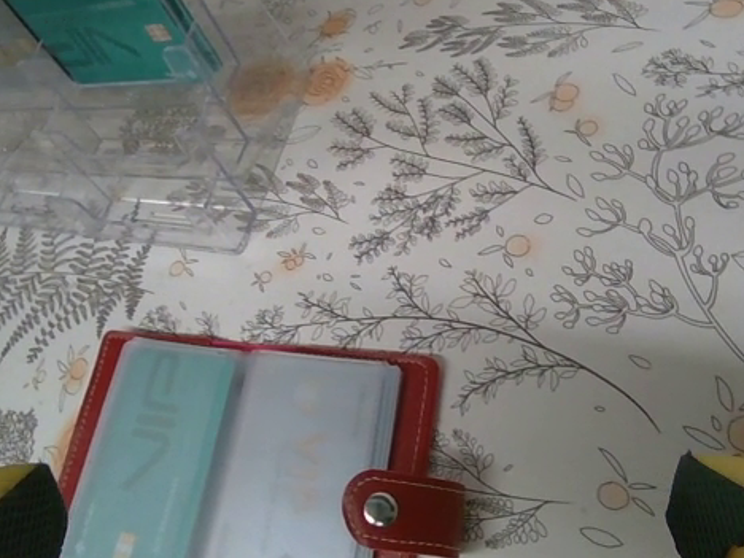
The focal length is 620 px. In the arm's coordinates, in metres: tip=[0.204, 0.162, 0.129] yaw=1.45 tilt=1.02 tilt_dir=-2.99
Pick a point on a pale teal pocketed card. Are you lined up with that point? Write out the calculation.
Pale teal pocketed card: pixel (151, 460)
Where the gripper would land if lowered vertically: (526, 545)
Gap right in the image: about -0.137 m
Gap up in the image: about 0.037 m
Image right, in the arm's axes = (cos(yaw), sin(yaw)) = (cos(1.45), sin(1.45)) = (0.121, 0.993)
Image up, in the arm's axes = (-sin(yaw), cos(yaw)) = (-0.993, 0.121)
Move = gap right * image right + gap up * image up = -0.137 * (0.121, 0.993) + 0.037 * (-0.993, 0.121) = (-0.053, -0.132) m
Goal = tip + move = (0.204, 0.162) + (-0.053, -0.132) = (0.151, 0.030) m
Length of the move = sqrt((-0.053)^2 + (-0.132)^2) = 0.142 m
Lined up (within 0.02 m)? 0.142 >= 0.02, so no
